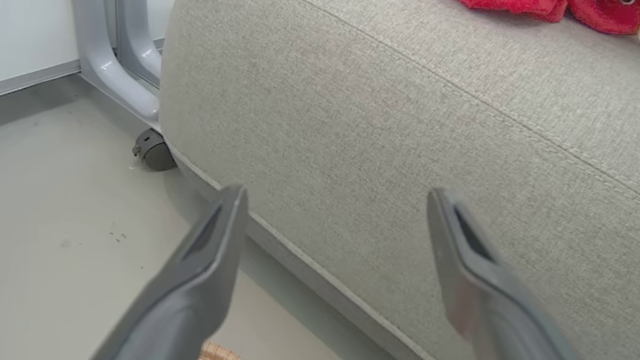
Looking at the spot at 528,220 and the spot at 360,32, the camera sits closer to the spot at 528,220.
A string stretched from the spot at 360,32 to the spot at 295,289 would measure 314 millimetres.
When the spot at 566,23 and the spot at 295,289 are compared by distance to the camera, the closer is the spot at 566,23.
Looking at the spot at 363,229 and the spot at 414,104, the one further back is the spot at 363,229.
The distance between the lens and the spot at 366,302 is 397 millimetres.
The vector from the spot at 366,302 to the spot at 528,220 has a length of 166 millimetres.
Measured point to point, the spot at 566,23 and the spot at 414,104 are 161 millimetres apart.
